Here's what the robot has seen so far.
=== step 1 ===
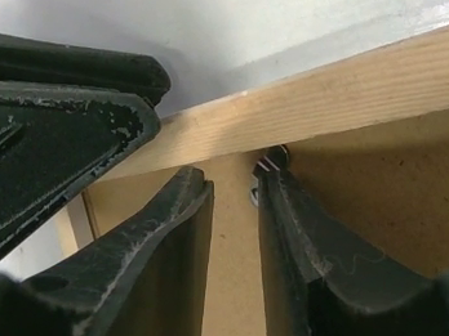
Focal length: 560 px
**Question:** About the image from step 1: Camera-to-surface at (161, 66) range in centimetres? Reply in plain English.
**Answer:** The surface at (161, 66) sits about 18.0 centimeters away.

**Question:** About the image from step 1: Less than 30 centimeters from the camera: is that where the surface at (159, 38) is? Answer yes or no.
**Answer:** Yes.

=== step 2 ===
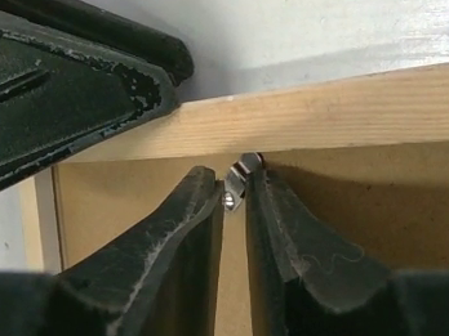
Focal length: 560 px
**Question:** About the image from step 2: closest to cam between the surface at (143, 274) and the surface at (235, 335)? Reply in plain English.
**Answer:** That would be the surface at (143, 274).

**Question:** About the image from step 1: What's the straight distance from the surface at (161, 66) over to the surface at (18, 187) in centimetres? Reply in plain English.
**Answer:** roughly 5.7 centimeters

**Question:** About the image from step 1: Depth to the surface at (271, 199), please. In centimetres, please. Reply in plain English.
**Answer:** Roughly 12.7 centimeters.

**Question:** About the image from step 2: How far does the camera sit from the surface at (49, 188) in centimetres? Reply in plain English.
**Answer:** 23.3 centimeters from the camera.

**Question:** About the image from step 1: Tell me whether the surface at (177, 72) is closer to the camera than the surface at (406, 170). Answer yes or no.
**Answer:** No.

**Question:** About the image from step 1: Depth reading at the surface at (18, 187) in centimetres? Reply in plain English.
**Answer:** It's roughly 16.0 centimeters from the lens.

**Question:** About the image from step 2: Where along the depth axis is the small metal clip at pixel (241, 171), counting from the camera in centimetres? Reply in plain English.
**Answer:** Close to 15.1 centimeters.

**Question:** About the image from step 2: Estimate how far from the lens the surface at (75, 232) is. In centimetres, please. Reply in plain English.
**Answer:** Roughly 22.7 centimeters.

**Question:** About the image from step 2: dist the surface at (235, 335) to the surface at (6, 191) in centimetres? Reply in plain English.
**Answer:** It comes to 16.2 centimeters.

